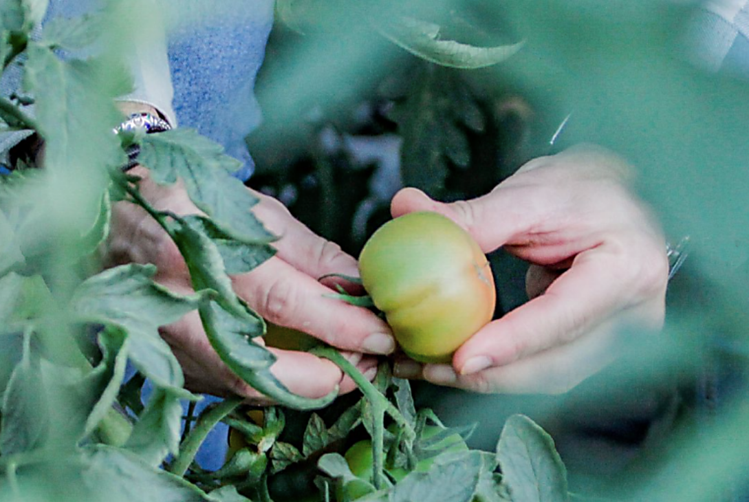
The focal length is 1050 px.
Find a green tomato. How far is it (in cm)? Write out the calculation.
Location: (428, 283)
Edges: (396, 219), (459, 346)
Span in the image = √((459 - 396)² + (346 - 219)²) = 142 px
Actual span ≈ 6.4 cm
Distance = focal length · actual span / span in the image = 1050 · 6.4 / 142 = 47.3 cm
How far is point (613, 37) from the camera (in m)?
0.231
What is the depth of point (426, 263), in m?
0.468
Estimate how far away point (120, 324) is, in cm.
31.6
